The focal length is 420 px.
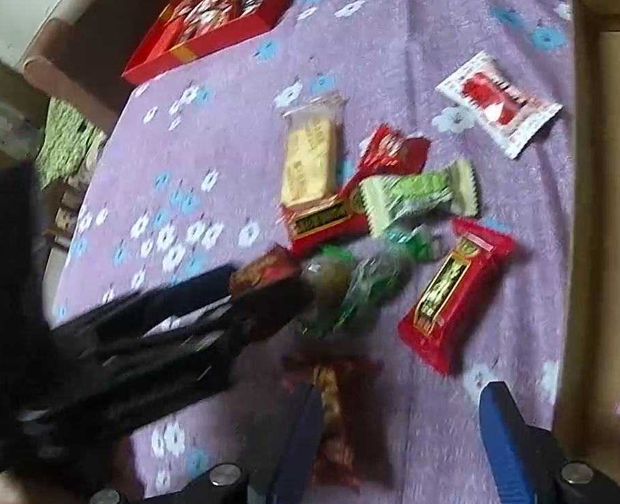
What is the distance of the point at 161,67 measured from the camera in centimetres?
49.2

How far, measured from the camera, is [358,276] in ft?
0.681

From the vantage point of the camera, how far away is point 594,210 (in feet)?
0.514

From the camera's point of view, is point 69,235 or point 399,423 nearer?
point 399,423

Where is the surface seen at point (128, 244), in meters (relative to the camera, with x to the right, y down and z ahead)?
(-0.179, -0.009, 0.387)

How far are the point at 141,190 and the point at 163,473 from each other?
27.2 centimetres

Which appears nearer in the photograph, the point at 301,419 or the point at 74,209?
the point at 301,419

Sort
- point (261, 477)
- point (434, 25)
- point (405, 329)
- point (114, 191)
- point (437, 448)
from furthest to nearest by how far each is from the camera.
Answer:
point (114, 191), point (434, 25), point (405, 329), point (437, 448), point (261, 477)

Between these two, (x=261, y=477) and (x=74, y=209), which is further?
(x=74, y=209)

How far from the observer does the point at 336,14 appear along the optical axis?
336 millimetres

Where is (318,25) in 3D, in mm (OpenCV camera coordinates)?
(-2, -206, 347)

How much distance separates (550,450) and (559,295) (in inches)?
4.07

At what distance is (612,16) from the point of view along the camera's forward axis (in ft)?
0.570

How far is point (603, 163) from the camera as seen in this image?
0.164 meters

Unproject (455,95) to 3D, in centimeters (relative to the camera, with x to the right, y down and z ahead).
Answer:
(8.1, -9.3, 22.4)

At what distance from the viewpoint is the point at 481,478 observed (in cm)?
14.9

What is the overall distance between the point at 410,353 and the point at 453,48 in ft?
0.651

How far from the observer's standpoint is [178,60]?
47.5cm

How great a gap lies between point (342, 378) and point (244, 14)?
427mm

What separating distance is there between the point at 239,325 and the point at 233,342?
0.043 ft

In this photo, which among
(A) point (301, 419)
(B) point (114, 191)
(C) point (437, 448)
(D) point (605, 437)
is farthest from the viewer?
(B) point (114, 191)

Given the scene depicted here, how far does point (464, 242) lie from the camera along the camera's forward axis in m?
0.180

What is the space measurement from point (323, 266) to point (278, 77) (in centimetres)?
20.9
